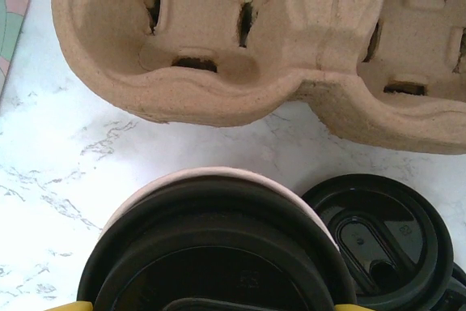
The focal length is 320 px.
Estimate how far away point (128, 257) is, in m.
0.083
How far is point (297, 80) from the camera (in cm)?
12.3
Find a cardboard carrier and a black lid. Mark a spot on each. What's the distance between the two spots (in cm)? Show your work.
Cardboard carrier: at (379, 66), depth: about 16.2 cm
Black lid: at (391, 236), depth: about 16.8 cm
Difference across the image: about 8.8 cm
Depth difference = 16.8 - 16.2 = 0.6 cm
Total distance = sqrt(difference across the image^2 + depth difference^2) = sqrt(8.8^2 + 0.6^2) = 8.8 cm
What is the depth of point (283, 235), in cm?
8.7
